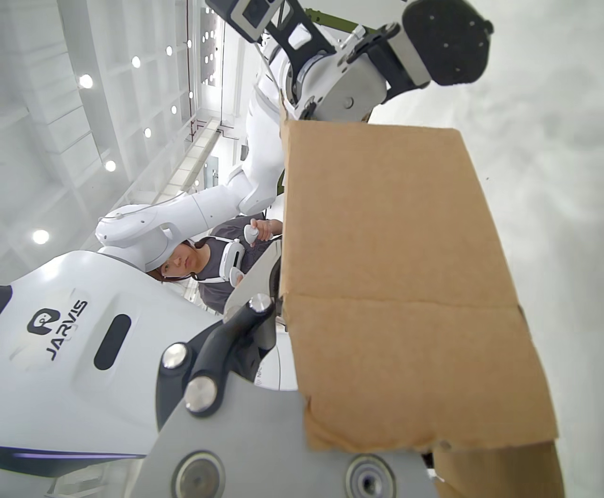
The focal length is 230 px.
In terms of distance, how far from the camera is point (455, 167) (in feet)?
0.300

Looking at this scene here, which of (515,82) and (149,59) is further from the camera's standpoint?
(149,59)

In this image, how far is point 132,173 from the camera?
5.073m

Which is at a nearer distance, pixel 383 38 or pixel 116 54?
pixel 383 38

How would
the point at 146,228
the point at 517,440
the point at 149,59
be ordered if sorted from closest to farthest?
the point at 517,440 < the point at 146,228 < the point at 149,59

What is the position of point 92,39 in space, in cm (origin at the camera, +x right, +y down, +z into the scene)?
(-346.1, -340.5, 345.1)

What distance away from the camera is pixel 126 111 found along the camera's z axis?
4550mm

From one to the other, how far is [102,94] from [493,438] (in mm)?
5998

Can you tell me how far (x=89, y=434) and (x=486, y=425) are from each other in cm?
38.0

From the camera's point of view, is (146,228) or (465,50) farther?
(146,228)

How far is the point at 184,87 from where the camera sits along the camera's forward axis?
243.75 inches

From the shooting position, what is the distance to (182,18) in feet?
17.514

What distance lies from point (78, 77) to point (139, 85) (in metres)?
1.389

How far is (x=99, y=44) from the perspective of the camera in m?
3.613

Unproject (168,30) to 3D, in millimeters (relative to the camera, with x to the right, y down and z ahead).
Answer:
(-3024, -4974, 5039)

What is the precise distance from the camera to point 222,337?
0.071 meters

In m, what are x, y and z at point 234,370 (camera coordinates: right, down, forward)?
(-0.018, 0.040, 0.066)

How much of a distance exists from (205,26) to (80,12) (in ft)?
11.500

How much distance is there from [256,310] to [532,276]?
24.2cm

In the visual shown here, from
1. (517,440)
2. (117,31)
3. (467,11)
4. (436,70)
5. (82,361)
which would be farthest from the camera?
(117,31)

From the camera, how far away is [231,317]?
0.079m

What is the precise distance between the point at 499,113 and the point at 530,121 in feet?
0.131

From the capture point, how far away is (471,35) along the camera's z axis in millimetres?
103
